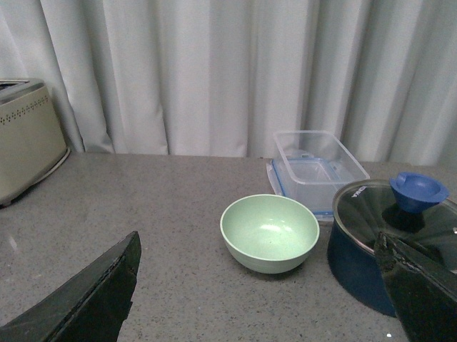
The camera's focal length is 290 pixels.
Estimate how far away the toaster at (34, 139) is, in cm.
60.8
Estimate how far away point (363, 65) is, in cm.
61.4
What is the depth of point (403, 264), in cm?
8.5
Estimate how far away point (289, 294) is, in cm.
36.5
